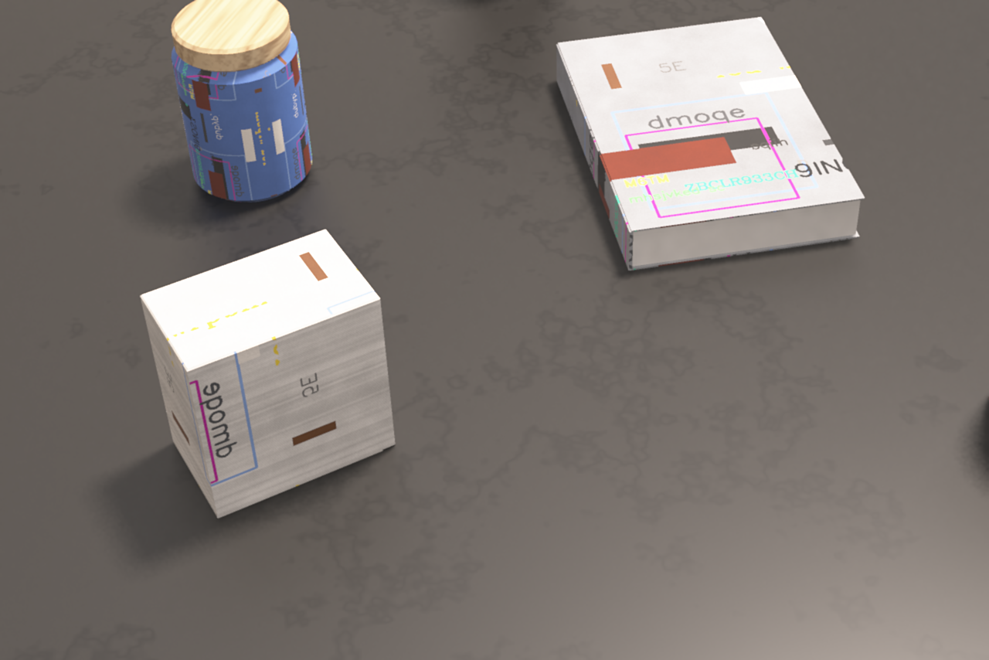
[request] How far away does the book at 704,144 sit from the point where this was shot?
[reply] 38.7 in.
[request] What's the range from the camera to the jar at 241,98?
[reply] 37.3 in.
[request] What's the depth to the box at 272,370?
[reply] 30.5 in.
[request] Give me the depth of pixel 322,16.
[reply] 45.5 in.
